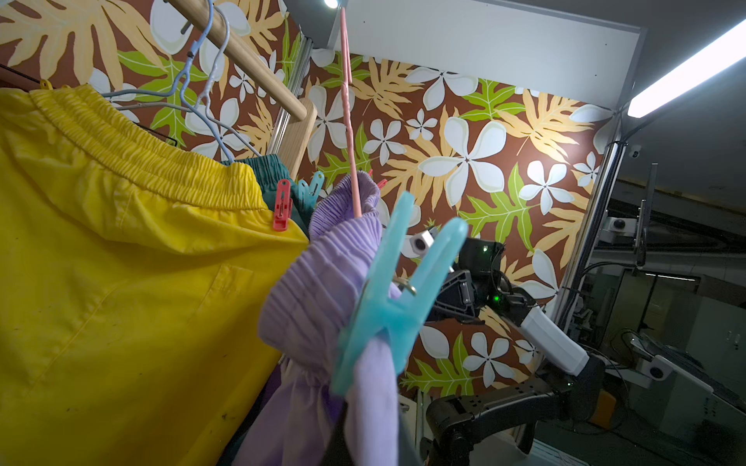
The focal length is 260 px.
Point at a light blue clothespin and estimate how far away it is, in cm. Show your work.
Location: (307, 191)
Opposite edges: (303, 207), (313, 175)
Size in the image = sqrt((313 - 303)^2 + (207 - 175)^2) = 34 px
Physical size ≈ 3.5 cm
Depth = focal length * physical size / size in the image = 260 * 3.5 / 34 = 26.8 cm
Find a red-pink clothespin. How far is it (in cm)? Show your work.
Location: (283, 201)
Opposite edges: (280, 231), (286, 179)
Size in the image = sqrt((286 - 280)^2 + (231 - 179)^2) = 52 px
Physical size ≈ 5.2 cm
Depth = focal length * physical size / size in the image = 260 * 5.2 / 52 = 26.0 cm
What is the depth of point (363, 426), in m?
0.062
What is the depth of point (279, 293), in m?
0.097
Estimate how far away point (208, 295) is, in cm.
23.2
